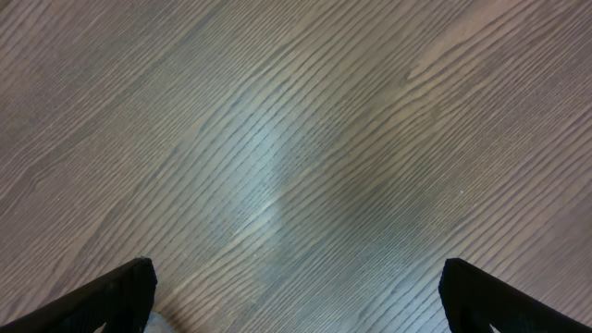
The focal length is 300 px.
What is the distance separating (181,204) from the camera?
34.8cm

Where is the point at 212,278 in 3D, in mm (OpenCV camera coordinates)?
(-95, 133, 349)

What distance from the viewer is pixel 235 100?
343 millimetres

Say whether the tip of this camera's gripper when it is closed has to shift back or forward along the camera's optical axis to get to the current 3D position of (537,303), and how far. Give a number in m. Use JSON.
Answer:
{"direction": "back", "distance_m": 0.031}

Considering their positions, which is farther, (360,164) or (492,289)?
(360,164)

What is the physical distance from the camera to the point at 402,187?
341 mm

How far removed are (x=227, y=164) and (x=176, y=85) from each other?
0.108 meters

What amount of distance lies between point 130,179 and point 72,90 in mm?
126

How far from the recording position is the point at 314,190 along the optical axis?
0.343m

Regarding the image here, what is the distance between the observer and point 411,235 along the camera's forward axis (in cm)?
34.2

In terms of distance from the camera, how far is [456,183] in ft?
1.113

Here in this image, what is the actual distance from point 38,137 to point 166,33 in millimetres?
195

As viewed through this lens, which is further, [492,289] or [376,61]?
[376,61]

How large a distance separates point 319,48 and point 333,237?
21.5cm

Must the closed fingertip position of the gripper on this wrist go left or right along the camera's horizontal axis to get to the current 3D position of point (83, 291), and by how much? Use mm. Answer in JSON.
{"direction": "left", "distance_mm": 49}

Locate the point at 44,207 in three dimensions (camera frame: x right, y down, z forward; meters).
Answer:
(-0.294, 0.050, 0.352)

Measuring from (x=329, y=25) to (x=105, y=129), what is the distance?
0.285m

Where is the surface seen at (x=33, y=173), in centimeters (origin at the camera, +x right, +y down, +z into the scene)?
(-30.7, 1.0, 35.1)

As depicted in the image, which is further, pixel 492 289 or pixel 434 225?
pixel 434 225

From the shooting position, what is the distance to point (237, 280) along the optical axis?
0.348m

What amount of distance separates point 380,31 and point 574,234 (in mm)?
318

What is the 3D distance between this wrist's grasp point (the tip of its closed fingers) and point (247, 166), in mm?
257

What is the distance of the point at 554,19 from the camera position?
0.332 metres

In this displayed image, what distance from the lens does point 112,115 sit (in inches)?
13.67

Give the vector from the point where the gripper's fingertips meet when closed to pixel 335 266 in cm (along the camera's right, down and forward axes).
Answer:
(4.8, 8.2, 25.0)
